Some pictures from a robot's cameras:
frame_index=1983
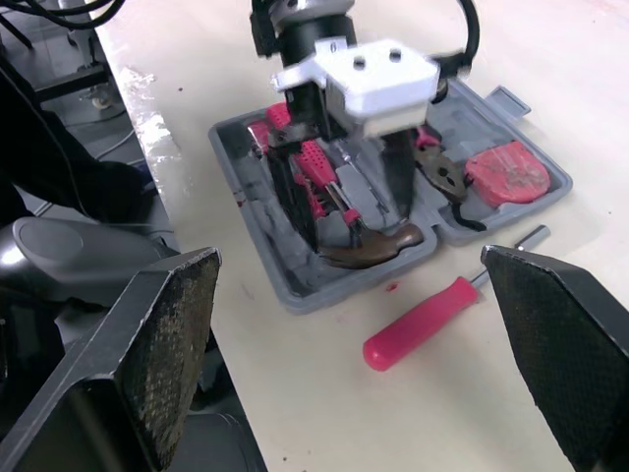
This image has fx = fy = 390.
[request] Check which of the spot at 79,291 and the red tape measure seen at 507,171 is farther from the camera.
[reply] the spot at 79,291
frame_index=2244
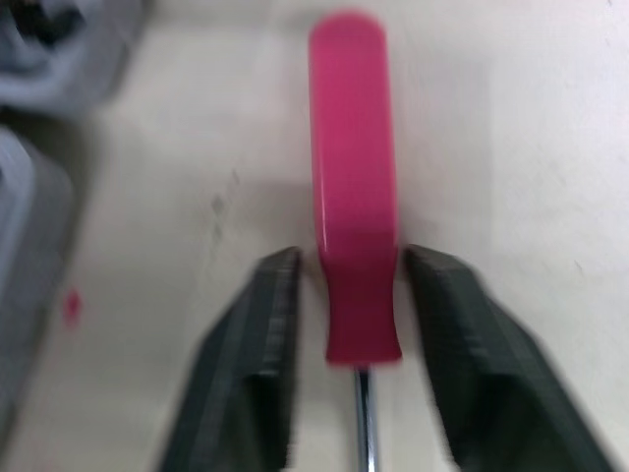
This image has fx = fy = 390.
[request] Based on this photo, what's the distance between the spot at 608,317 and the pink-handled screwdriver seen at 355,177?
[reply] roughly 7.7 centimeters
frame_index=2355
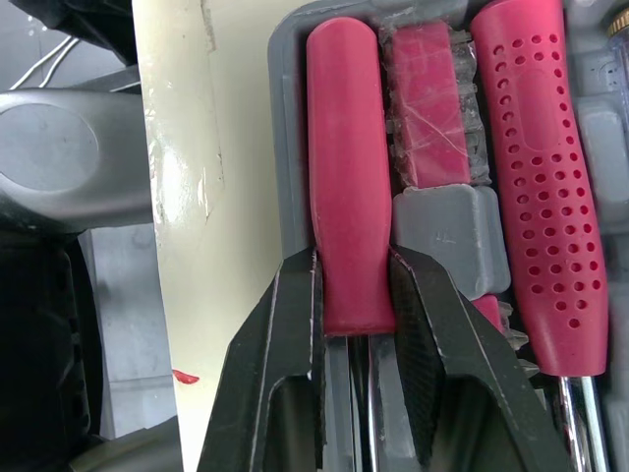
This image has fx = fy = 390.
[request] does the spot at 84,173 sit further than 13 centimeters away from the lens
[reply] yes
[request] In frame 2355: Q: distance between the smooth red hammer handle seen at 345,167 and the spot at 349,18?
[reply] roughly 4.3 centimeters
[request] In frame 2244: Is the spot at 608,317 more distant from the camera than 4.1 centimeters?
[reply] yes
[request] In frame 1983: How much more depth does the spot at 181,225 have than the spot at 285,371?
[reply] roughly 6.6 centimeters
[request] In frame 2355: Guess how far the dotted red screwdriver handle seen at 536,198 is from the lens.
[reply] roughly 9.6 centimeters
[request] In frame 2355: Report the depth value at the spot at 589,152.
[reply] roughly 10.1 centimeters
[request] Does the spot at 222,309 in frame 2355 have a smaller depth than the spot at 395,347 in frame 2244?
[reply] no
